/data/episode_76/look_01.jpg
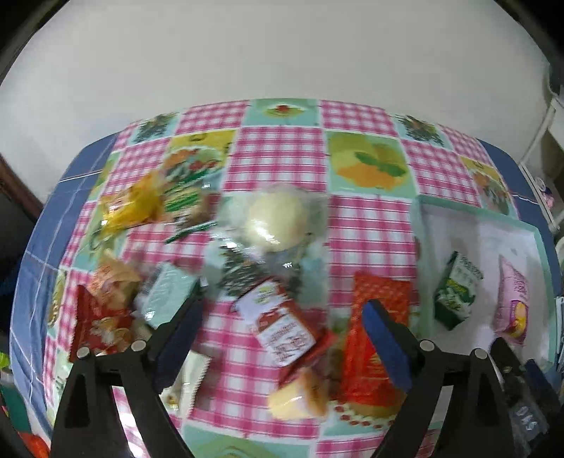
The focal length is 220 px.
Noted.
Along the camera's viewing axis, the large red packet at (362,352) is 5.9 inches out.
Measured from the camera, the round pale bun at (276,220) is 6.9 inches away.
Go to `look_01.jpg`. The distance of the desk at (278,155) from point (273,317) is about 7.9 inches.
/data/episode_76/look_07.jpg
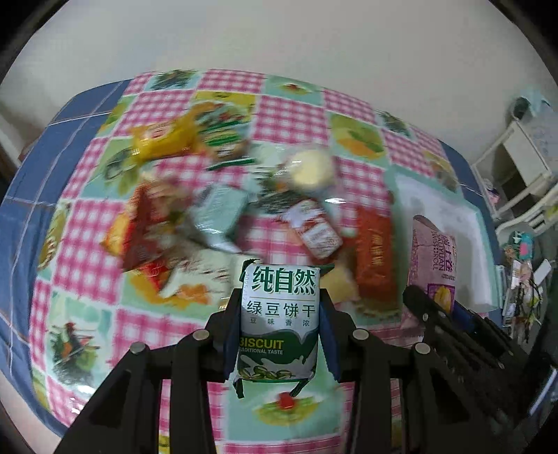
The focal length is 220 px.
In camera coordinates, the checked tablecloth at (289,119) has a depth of 12.5 inches.
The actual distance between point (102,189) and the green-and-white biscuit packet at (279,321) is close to 11.5 inches.
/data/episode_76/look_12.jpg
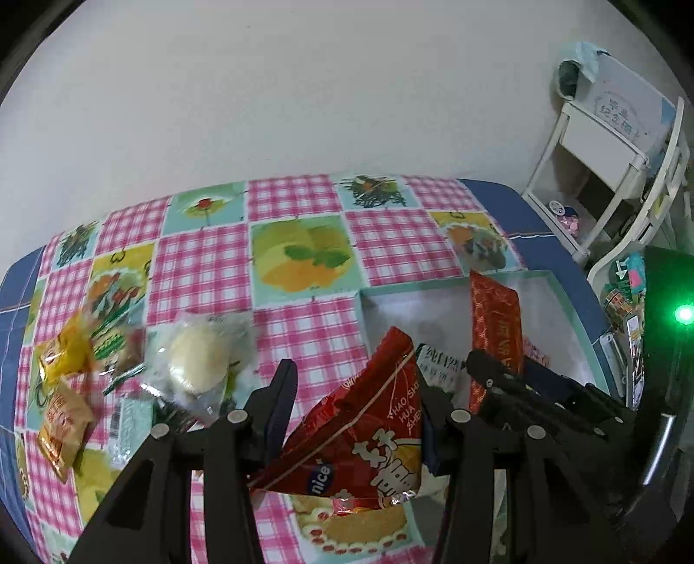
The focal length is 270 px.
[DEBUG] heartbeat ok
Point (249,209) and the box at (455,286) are 10.7 inches apart.
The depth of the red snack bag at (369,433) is 3.0 inches.
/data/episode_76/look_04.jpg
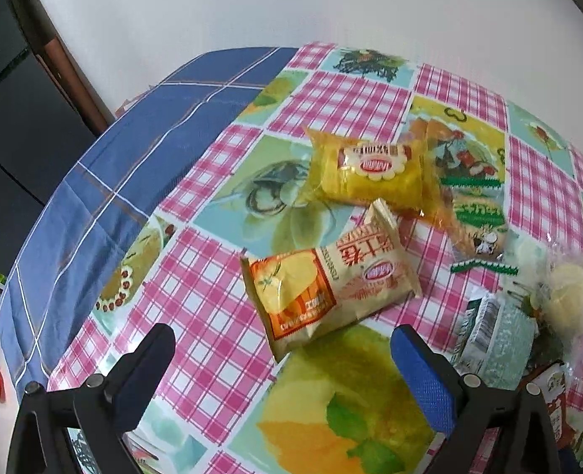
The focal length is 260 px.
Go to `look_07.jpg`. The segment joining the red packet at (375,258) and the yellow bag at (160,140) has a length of 12.1 inches.
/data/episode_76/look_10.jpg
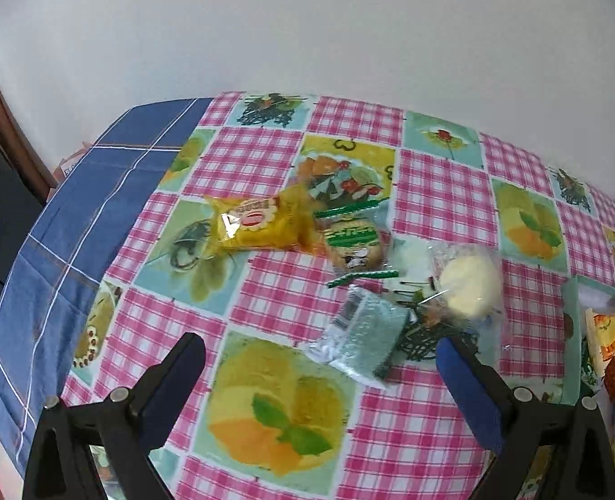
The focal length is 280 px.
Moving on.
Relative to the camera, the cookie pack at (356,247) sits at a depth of 9.4 inches.
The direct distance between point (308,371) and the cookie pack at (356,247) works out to 4.4 inches.
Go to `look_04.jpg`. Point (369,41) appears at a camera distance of 11.1 inches.
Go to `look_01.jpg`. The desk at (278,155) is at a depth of 10.5 inches.
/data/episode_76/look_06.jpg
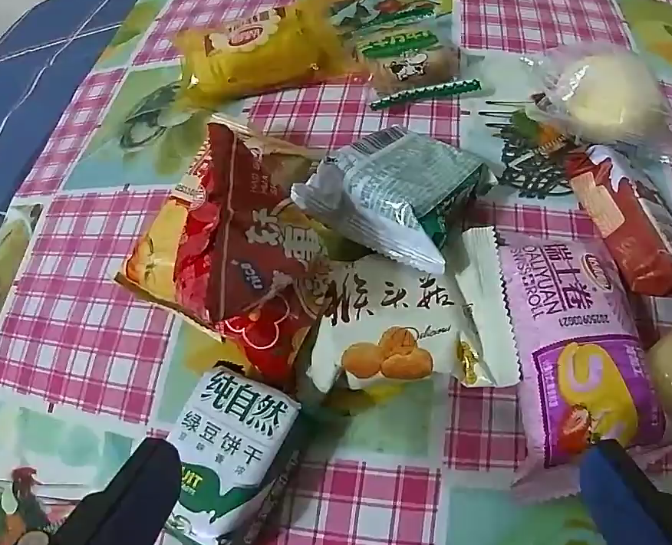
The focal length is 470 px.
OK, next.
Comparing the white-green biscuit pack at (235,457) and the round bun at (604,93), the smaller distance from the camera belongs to the white-green biscuit pack.
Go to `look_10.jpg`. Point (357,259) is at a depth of 9.2 inches.
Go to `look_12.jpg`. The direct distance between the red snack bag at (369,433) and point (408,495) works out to 1.2 inches.
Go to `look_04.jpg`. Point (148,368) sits 2.9 inches from the camera.
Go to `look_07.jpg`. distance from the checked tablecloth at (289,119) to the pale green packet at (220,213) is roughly 8.7 inches
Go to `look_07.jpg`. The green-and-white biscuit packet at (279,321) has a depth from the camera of 3.9 inches.
